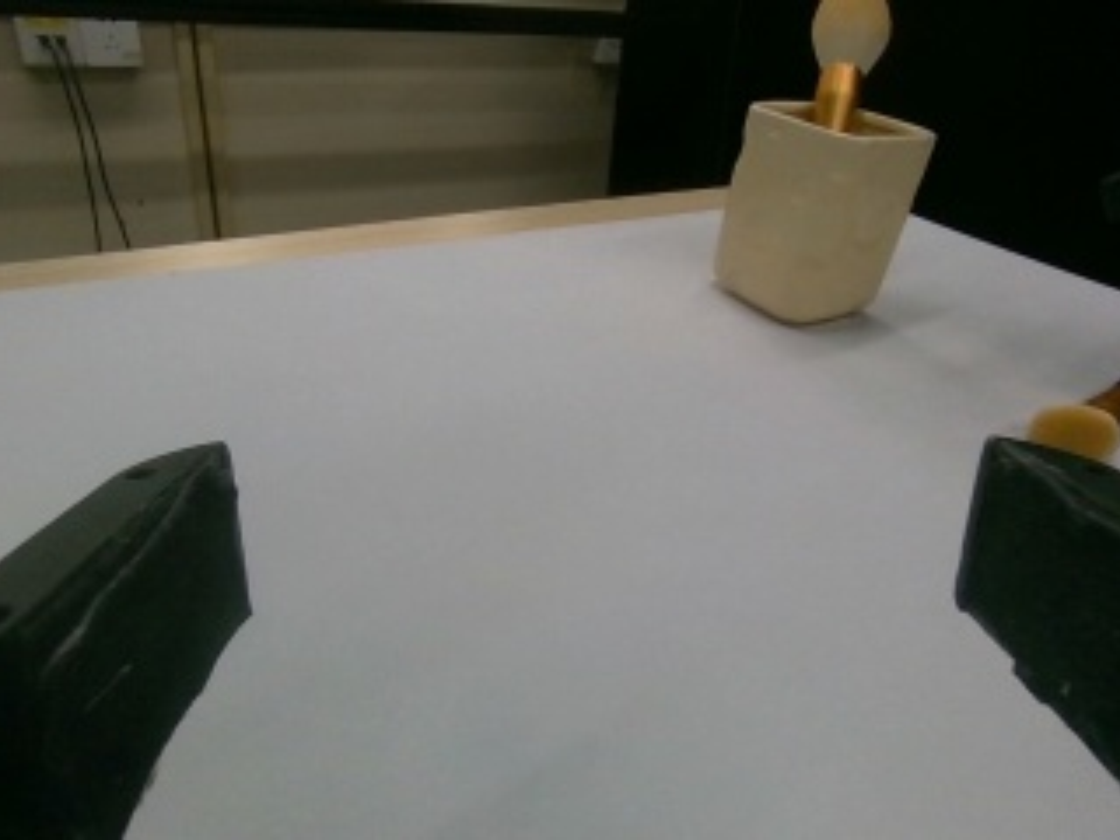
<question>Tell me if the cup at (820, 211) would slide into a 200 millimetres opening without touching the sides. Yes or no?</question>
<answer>Yes</answer>
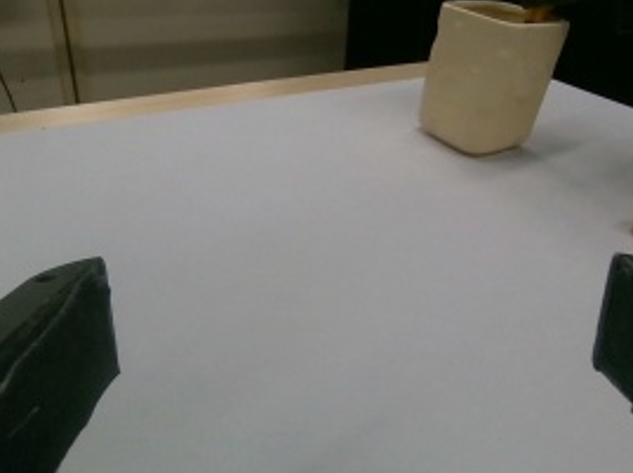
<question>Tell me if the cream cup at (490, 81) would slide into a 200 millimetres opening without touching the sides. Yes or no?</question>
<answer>Yes</answer>
